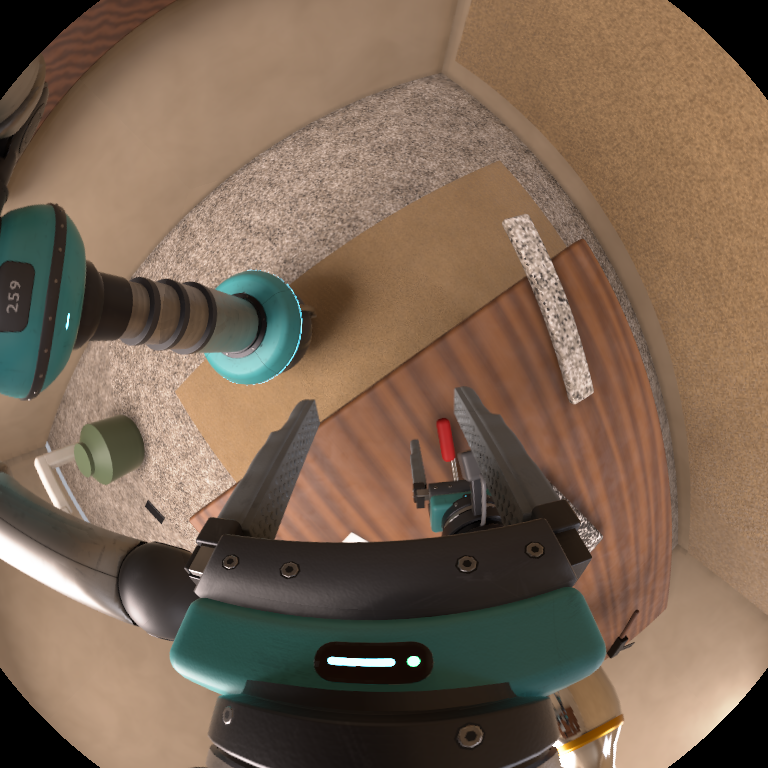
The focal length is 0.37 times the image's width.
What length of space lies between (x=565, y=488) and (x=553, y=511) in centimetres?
53.4

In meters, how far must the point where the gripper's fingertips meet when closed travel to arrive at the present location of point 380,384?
0.273

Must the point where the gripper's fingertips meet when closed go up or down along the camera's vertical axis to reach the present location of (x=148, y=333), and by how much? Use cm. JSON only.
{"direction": "up", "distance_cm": 9.5}

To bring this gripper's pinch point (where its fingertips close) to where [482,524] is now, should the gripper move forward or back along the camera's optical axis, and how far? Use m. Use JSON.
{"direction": "forward", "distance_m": 0.041}

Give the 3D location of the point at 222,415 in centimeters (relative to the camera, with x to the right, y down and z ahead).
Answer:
(-75.2, 14.7, 119.1)

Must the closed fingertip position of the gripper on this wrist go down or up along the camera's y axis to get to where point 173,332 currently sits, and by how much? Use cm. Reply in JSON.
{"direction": "up", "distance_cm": 10.7}

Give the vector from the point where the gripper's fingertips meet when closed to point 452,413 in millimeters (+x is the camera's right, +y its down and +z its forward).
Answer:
(108, 34, 277)

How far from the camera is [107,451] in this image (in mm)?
927

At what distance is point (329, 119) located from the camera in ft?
3.359

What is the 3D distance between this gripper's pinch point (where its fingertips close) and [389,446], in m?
0.296

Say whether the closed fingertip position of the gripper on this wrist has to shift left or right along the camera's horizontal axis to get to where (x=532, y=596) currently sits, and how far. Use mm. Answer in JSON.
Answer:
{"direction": "right", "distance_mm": 27}

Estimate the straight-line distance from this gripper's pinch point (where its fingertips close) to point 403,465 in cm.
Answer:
31.2

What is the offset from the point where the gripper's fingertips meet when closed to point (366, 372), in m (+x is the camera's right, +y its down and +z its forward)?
(-0.072, -0.060, 1.005)

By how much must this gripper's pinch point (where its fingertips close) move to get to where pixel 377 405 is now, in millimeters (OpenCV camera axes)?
(-11, 20, 275)

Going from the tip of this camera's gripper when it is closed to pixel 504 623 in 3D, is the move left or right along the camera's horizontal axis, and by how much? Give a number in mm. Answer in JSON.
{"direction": "right", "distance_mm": 20}

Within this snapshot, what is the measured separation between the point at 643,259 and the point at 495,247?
2.402ft

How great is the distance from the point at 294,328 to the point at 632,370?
86.2 cm

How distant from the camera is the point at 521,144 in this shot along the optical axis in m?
1.040

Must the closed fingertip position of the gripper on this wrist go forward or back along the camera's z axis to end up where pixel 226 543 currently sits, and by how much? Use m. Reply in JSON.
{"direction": "back", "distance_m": 0.112}

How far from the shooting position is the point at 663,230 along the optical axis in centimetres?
63.6
